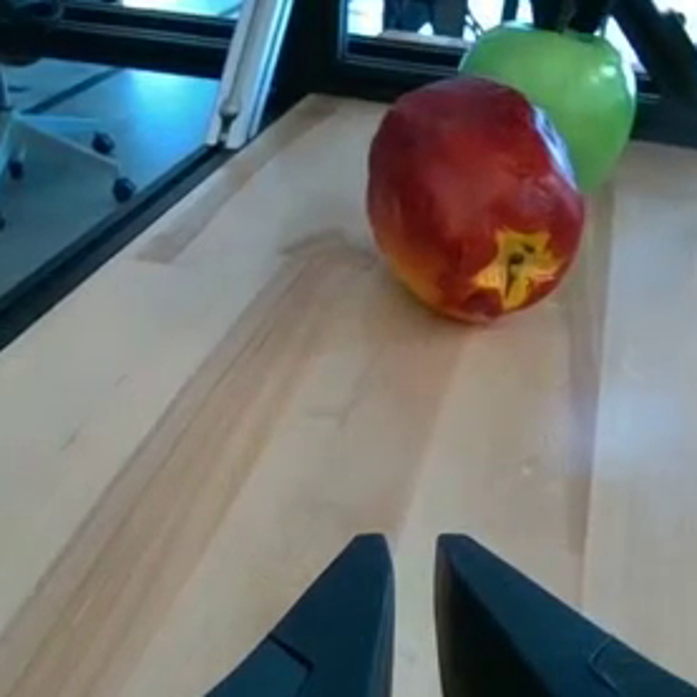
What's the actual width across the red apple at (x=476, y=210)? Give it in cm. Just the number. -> 7
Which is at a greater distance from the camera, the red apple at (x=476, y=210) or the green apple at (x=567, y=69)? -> green apple
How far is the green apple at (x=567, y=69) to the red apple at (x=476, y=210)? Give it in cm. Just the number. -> 13
